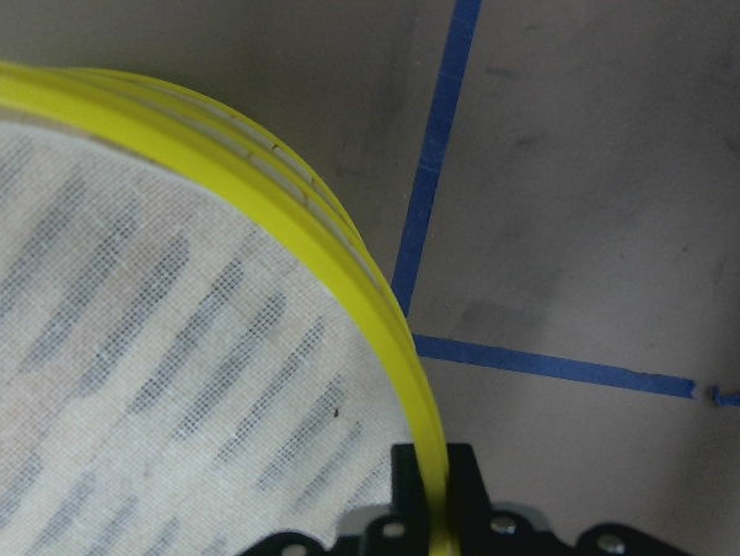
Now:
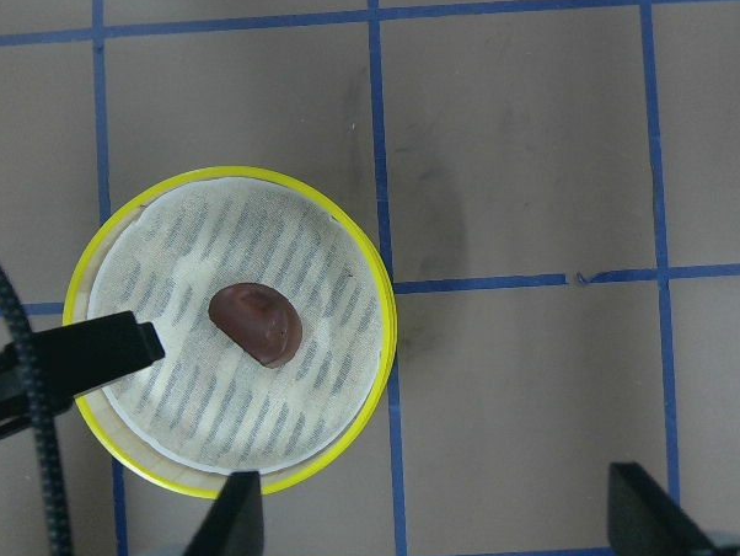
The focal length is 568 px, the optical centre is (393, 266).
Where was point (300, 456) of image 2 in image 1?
out of view
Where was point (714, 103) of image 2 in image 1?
out of view
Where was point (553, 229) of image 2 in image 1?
[708, 304]
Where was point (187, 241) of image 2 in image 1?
out of view
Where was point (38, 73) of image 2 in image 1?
out of view
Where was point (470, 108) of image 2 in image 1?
[659, 29]
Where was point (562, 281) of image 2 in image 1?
[686, 391]
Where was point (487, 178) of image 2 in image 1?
[637, 183]
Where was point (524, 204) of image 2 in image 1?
[680, 249]
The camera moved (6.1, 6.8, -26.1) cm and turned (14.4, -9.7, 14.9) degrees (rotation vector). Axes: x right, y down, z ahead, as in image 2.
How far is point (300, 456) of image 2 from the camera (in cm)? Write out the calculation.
In image 1: out of view, so can't triangulate
Estimated depth ~ 40.4 cm
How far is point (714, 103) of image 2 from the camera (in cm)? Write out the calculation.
In image 1: out of view, so can't triangulate
Estimated depth ~ 49.1 cm
